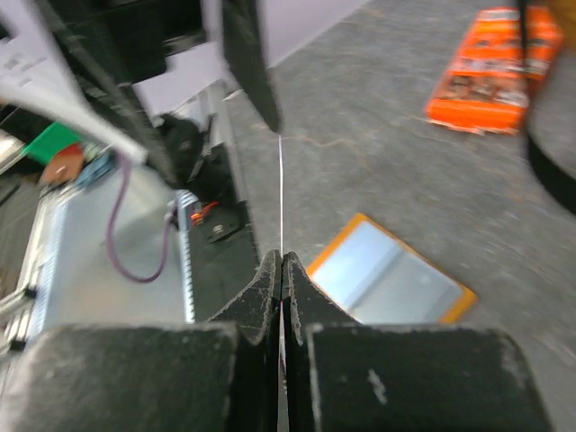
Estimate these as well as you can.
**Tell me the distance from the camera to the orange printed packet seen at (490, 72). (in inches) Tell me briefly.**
Approximately 16.2 inches.

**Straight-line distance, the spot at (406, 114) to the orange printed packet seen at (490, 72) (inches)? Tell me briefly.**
Just about 4.2 inches.

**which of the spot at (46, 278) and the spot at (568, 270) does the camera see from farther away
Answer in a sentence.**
The spot at (46, 278) lies farther out.

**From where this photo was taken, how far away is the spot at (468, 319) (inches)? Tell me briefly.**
Approximately 12.9 inches.

